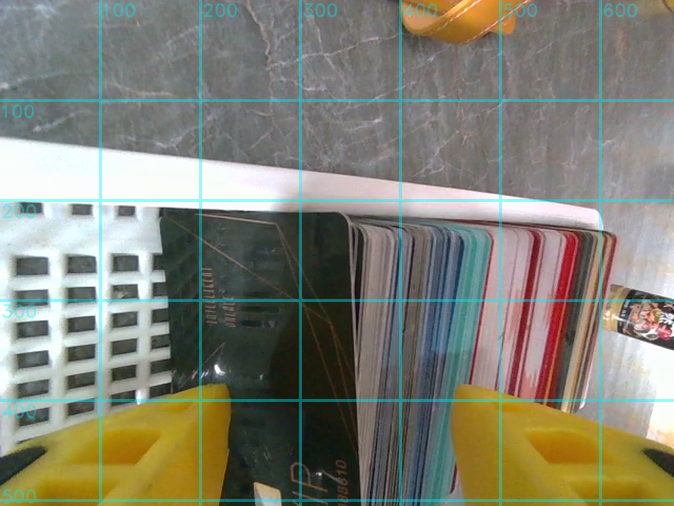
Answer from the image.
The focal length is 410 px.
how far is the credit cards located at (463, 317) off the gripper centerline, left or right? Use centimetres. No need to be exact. For the credit cards located at (463, 317): 3 cm right.
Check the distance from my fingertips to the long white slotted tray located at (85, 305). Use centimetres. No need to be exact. Around 7 cm to the long white slotted tray located at (85, 305).
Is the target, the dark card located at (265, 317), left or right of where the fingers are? Left for the dark card located at (265, 317).
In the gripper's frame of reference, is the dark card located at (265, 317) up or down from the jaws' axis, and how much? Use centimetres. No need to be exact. The dark card located at (265, 317) is 2 cm up.
